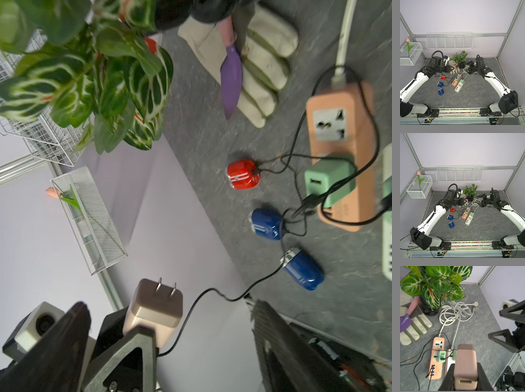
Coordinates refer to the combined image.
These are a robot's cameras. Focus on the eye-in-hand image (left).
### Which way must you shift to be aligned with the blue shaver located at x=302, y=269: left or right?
right

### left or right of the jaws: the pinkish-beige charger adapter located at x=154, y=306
left

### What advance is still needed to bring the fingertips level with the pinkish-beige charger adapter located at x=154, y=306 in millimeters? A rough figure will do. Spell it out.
fifty-six millimetres

